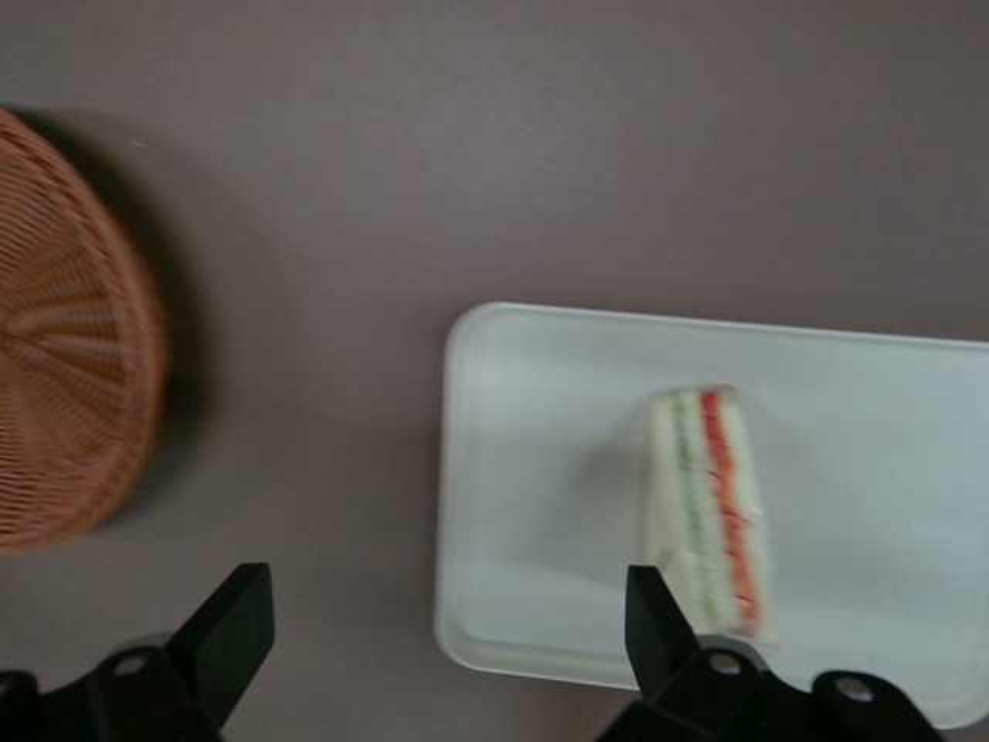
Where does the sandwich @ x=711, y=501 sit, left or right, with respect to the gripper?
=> To bring the tool in line with the sandwich @ x=711, y=501, nudge it right.
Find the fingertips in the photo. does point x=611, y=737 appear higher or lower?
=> Point x=611, y=737 is lower in the photo.
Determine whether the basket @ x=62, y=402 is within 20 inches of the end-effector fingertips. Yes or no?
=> yes
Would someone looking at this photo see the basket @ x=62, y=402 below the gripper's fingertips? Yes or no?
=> No.
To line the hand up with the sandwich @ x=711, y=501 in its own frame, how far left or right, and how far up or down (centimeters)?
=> In the end effector's frame, pointing the fingers straight at the sandwich @ x=711, y=501 calls for a shift of 13.1 centimeters to the right and 4.3 centimeters down.
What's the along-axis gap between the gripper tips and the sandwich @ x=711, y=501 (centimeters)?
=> Projected onto the approach axis, the distance from the fingertips to the sandwich @ x=711, y=501 comes to 16.1 centimeters.
